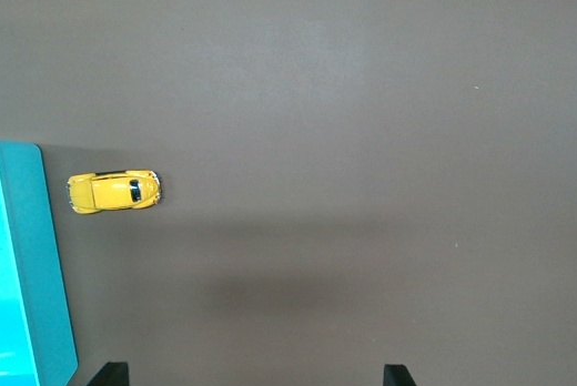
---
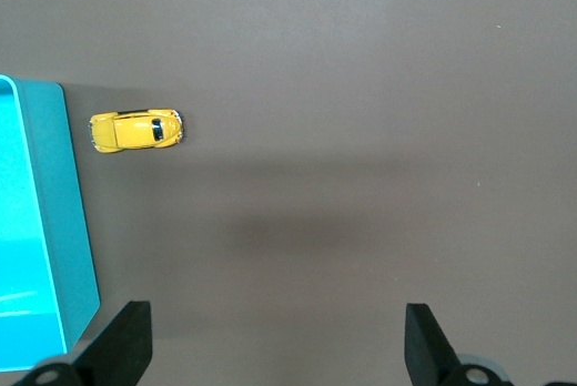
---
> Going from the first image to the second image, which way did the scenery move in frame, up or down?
up
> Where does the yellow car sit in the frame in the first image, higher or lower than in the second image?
lower
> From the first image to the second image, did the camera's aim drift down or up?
down
